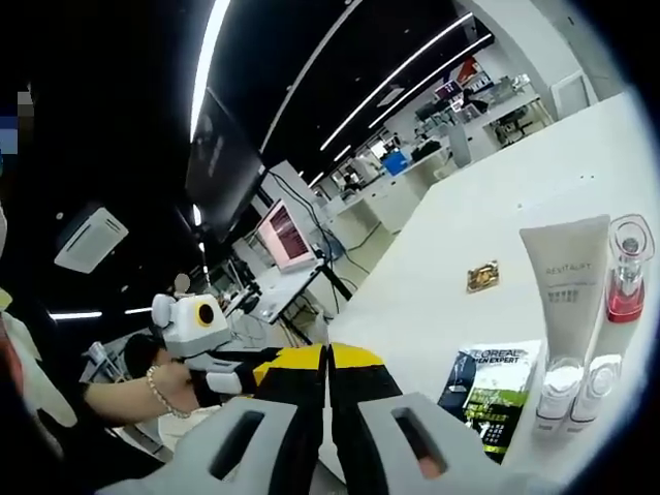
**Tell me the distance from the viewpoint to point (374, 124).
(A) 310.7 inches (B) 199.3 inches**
B

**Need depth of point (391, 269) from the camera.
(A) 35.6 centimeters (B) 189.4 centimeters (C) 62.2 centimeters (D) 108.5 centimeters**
C

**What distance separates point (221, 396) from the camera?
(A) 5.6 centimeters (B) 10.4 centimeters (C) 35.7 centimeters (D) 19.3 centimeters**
D

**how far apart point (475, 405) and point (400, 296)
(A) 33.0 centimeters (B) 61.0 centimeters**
A

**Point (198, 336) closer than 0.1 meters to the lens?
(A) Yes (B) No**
B

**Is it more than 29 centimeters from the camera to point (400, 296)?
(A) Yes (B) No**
A

